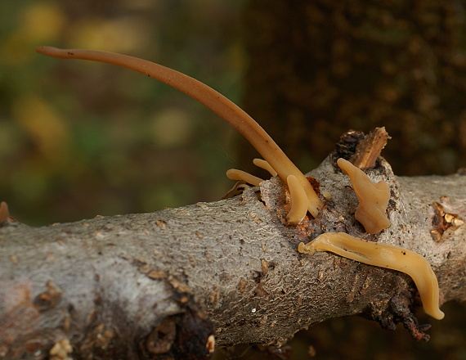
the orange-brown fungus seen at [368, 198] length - 0.5 inches
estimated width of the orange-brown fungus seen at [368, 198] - 0.3 inches
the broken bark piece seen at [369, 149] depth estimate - 5.9 inches
